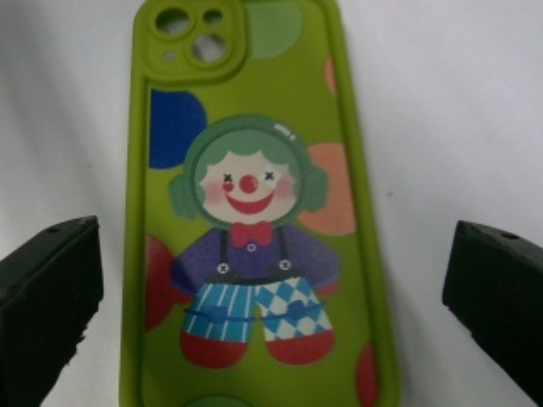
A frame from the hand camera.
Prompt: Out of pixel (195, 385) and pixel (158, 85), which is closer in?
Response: Closer: pixel (195, 385)

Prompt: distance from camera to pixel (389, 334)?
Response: 10.9 centimeters.

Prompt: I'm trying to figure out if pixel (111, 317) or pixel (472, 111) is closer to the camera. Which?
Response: Pixel (111, 317) is nearer the lens.

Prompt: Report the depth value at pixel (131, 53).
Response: Around 12.5 centimeters.

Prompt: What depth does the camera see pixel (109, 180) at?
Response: Its depth is about 12.2 centimeters.

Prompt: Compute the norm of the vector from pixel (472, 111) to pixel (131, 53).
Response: My estimate is 12.3 centimeters.

